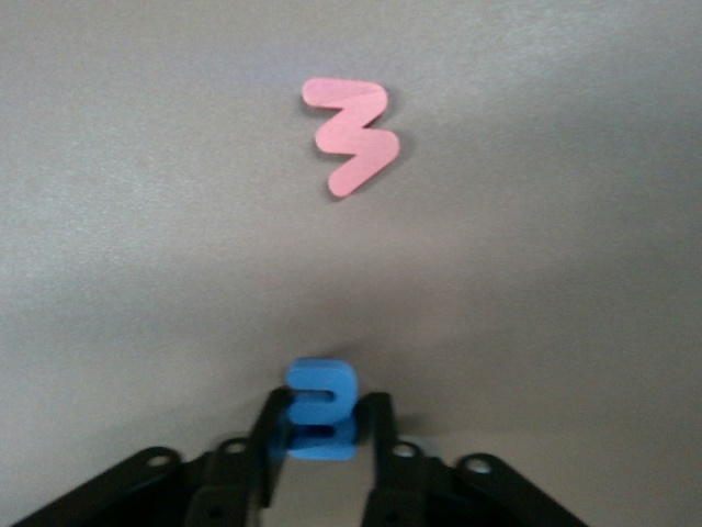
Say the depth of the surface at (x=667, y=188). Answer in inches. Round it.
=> Approximately 5in
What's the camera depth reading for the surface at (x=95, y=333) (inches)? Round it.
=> Approximately 6in
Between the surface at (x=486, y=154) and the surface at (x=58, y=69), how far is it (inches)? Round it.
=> Approximately 5in
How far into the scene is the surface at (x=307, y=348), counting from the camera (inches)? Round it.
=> Approximately 6in
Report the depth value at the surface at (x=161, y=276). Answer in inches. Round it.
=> Approximately 6in
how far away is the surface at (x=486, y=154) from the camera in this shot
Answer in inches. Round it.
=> Approximately 5in
